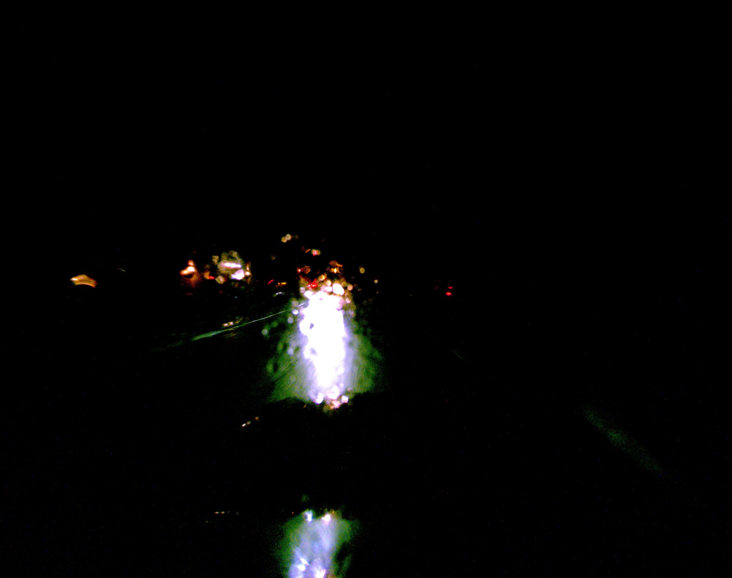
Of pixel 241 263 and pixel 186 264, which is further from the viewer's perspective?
pixel 241 263

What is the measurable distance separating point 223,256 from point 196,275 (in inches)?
177

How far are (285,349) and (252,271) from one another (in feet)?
114

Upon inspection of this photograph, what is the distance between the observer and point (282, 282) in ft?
184

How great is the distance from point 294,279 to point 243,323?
15635mm

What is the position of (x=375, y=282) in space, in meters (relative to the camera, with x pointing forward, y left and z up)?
(45.08, -0.75, 0.79)

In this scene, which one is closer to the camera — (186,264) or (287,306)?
(287,306)

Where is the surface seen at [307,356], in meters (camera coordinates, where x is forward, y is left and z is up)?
(6.43, 1.48, -1.60)

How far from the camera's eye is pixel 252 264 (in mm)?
38380

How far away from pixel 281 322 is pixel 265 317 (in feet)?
9.89

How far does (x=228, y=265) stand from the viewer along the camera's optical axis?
33431 mm

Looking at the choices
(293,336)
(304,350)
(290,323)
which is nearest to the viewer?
(304,350)

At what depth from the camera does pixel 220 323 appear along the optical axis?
1307 centimetres

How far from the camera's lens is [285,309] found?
76.7 feet

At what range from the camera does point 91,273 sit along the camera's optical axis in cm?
2878

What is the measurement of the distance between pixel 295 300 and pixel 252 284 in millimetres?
12523

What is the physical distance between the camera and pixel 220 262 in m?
32.3

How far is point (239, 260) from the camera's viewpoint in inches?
1407

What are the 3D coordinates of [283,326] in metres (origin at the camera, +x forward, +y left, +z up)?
(11.86, 3.79, -1.66)

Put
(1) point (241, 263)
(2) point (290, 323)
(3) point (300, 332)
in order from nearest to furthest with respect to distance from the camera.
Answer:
(3) point (300, 332), (2) point (290, 323), (1) point (241, 263)

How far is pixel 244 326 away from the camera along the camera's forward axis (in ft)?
40.4

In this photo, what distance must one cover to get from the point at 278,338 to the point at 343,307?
15223 mm
